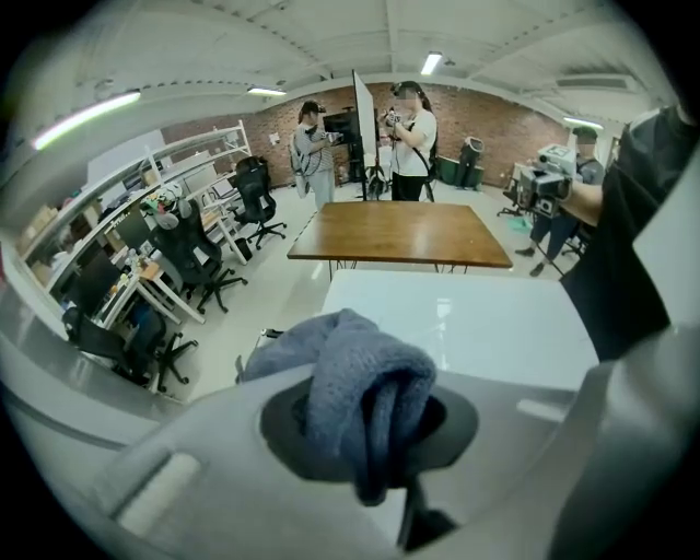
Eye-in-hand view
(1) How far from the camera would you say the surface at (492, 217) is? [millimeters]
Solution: ~2197 mm
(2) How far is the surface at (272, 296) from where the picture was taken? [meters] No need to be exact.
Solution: ~1.50 m
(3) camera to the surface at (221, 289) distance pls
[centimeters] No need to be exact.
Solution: ~163 cm
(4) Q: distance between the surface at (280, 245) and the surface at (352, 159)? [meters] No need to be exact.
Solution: ~3.03 m
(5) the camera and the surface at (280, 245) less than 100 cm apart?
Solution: no
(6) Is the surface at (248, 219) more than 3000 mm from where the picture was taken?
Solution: no
